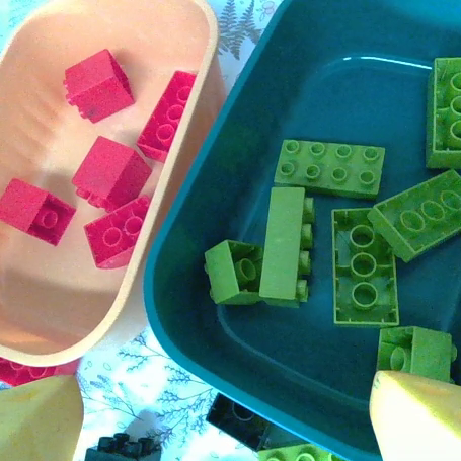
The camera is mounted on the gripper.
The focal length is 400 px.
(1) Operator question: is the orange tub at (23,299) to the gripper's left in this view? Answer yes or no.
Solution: yes
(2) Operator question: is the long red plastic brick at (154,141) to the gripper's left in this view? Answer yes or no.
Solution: yes
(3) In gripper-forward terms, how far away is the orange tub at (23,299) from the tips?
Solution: 17.2cm
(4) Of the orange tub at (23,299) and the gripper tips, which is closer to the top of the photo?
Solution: the orange tub at (23,299)
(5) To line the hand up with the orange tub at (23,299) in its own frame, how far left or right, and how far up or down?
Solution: 14.3cm left / 8.5cm down
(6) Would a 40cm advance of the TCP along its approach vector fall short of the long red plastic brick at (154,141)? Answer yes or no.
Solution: no
